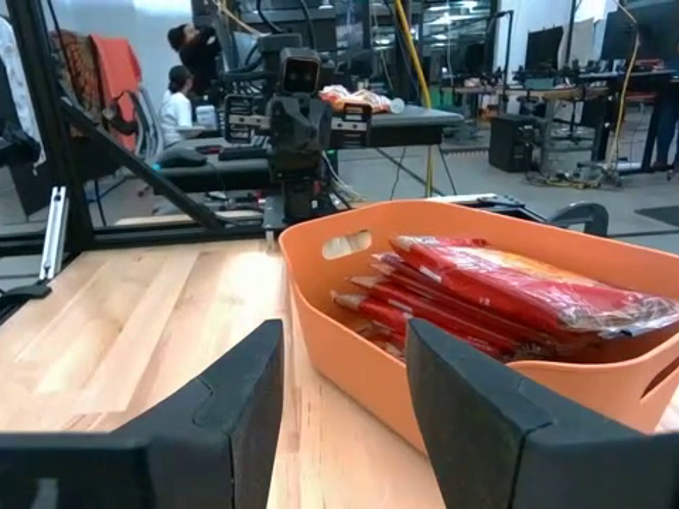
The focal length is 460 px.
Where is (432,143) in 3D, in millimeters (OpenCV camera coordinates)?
(224, -272, 1142)

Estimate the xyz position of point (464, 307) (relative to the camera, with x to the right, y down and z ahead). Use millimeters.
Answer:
(88, 38, 330)

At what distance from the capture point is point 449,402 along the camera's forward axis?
0.270 feet

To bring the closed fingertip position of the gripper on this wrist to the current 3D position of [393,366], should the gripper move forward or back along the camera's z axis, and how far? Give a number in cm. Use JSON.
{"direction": "forward", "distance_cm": 17.7}

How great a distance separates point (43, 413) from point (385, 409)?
0.278 m

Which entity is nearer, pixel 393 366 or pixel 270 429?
pixel 270 429

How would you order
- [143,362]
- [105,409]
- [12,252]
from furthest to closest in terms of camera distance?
[12,252], [143,362], [105,409]

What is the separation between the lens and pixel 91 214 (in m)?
0.744

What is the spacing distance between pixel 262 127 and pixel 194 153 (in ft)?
2.012

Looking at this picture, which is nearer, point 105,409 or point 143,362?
point 105,409

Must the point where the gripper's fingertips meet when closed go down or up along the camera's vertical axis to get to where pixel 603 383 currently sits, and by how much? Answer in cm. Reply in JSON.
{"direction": "down", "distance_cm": 3.9}

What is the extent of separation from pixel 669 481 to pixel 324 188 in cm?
74.8

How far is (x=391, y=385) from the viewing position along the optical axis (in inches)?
11.76

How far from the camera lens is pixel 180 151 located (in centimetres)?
109.2

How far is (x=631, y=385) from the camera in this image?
0.221 meters

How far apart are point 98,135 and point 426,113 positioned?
0.773 meters

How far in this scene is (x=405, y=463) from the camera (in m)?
0.308

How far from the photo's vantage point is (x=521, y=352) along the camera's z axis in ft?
0.997

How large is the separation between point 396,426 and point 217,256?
0.444m

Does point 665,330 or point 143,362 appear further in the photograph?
point 143,362

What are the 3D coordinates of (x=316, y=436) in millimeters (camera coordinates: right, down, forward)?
(-17, 132, 331)

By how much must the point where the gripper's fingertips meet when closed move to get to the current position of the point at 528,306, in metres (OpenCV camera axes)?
(0.110, 0.012, 0.173)

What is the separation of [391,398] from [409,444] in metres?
0.043

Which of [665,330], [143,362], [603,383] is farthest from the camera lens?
[143,362]

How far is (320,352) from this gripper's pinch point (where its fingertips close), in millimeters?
268

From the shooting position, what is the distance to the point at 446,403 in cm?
8.3

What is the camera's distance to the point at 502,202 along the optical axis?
826mm
